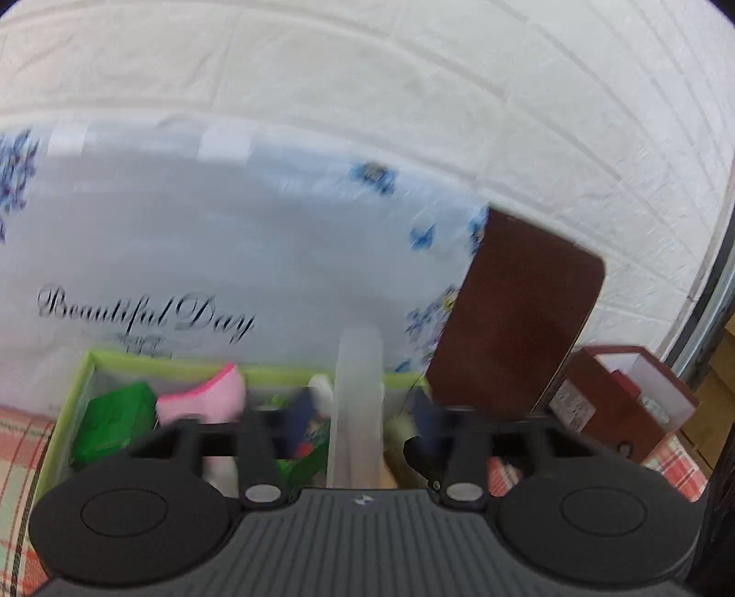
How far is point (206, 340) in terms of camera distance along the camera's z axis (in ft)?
0.738

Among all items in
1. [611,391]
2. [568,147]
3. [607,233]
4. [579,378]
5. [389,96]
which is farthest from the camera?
[579,378]

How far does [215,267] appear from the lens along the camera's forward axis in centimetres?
20.1

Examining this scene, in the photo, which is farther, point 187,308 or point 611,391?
point 611,391

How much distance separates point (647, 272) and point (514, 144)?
0.364m

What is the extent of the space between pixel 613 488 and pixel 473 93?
253 millimetres

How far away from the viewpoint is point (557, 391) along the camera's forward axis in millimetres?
430

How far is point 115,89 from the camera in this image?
0.137 meters

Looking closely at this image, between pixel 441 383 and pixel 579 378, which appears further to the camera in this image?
pixel 579 378

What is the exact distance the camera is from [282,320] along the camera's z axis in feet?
0.770

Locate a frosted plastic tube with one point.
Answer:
(359,409)

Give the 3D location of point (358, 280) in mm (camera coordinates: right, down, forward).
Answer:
(-3, -21, 235)

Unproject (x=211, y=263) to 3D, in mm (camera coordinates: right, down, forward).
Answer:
(-95, -30, 198)

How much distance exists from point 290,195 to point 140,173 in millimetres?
94

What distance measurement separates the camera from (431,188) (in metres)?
0.219

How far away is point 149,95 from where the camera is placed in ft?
0.489

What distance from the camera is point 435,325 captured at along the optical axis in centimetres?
27.9

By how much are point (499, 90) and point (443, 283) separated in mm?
162
